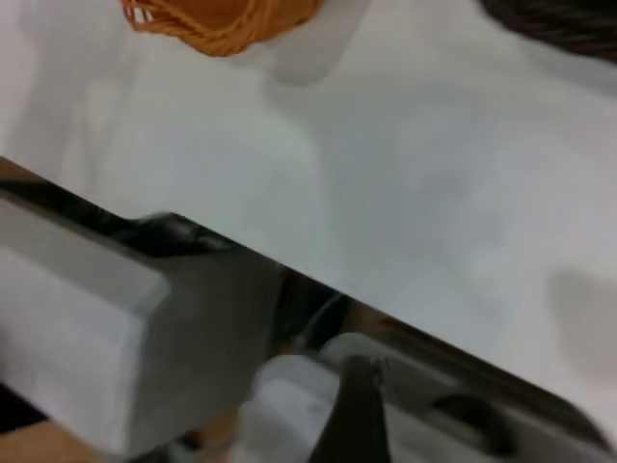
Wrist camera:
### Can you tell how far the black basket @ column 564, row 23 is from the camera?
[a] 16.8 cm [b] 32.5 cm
b

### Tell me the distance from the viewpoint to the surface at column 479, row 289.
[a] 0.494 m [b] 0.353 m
b

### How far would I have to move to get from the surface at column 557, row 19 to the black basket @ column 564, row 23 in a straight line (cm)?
0.4 cm

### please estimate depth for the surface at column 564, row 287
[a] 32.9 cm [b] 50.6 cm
a

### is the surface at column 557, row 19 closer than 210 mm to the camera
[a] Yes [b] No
b

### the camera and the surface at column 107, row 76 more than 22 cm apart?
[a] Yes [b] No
a

